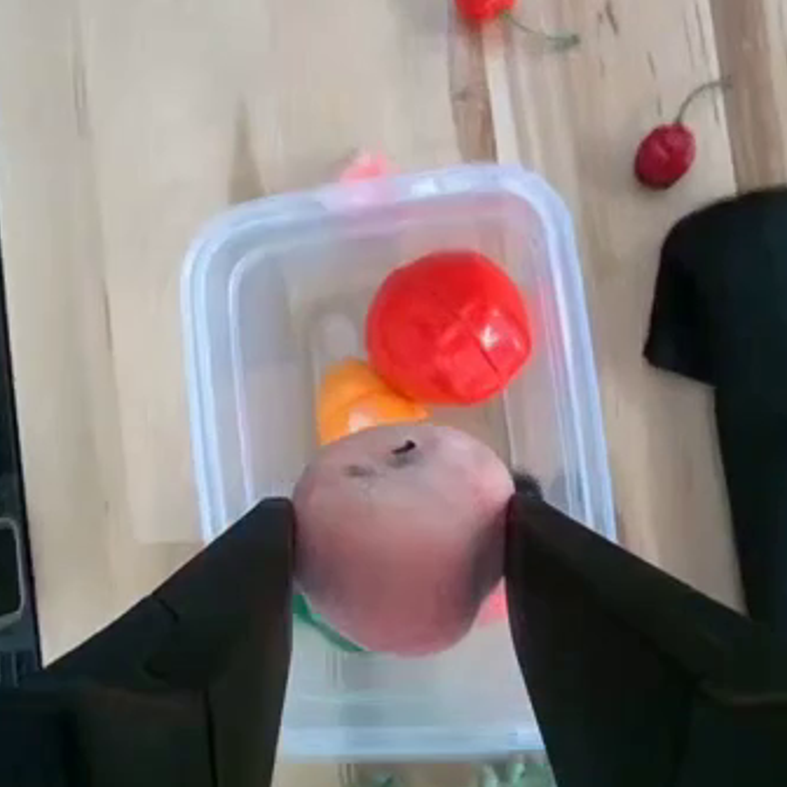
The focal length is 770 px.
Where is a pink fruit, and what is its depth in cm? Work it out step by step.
Location: (394, 535)
Opposite edges: (383, 651), (411, 423)
Apparent size = √((411 - 383)² + (651 - 423)²) = 230 px
Real size ≈ 3.3 cm
Distance = focal length · real size / apparent size = 770 · 3.3 / 230 = 11.0 cm
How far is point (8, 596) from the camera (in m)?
0.323
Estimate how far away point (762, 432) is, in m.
0.276
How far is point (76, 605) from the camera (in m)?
0.344
